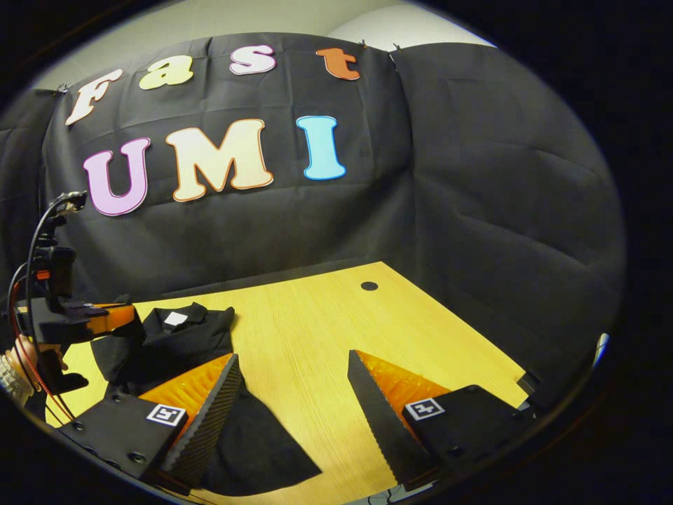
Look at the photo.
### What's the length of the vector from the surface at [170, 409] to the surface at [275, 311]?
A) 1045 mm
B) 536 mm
B) 536 mm

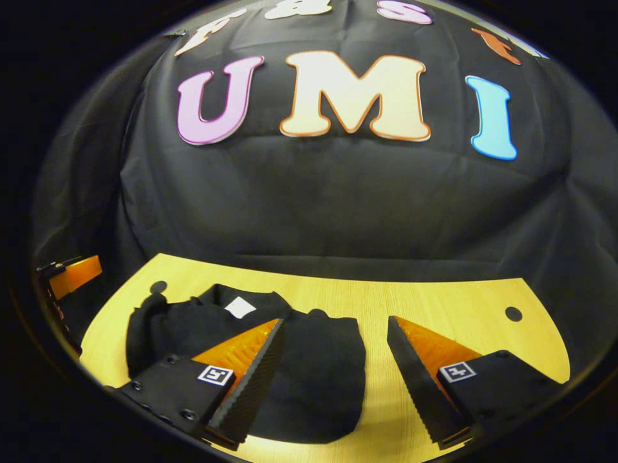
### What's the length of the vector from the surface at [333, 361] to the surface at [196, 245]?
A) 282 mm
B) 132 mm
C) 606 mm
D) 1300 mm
C) 606 mm

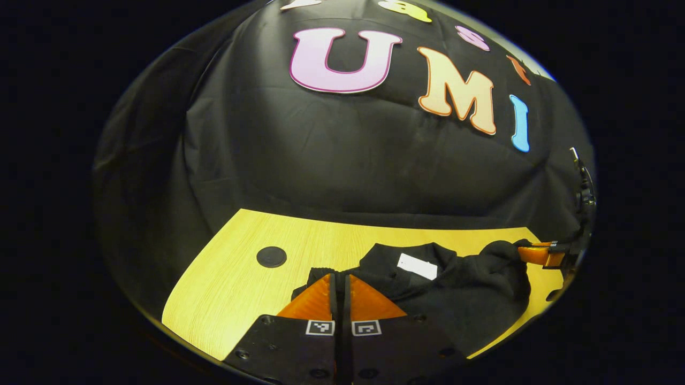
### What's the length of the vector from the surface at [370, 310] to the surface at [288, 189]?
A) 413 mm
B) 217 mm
A) 413 mm

